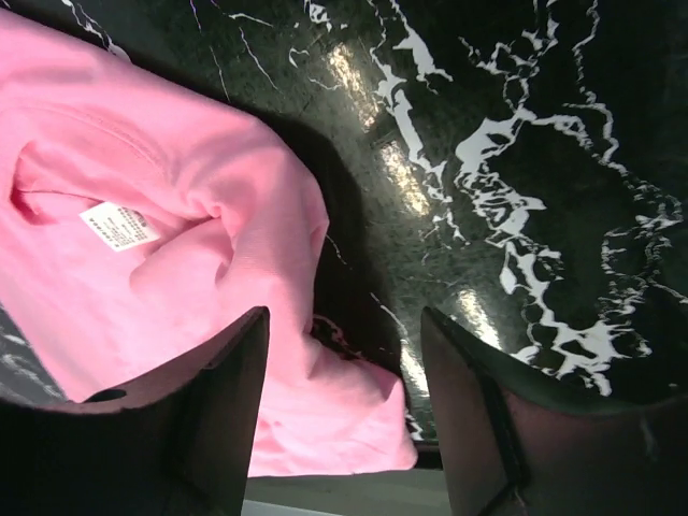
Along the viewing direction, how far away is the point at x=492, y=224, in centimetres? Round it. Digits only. 18
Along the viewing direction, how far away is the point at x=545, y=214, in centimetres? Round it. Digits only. 17
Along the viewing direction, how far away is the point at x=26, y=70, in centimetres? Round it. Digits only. 18
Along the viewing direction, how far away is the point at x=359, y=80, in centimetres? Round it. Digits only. 15
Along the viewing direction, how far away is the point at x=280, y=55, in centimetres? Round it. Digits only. 16
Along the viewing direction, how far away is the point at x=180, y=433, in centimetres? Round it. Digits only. 7
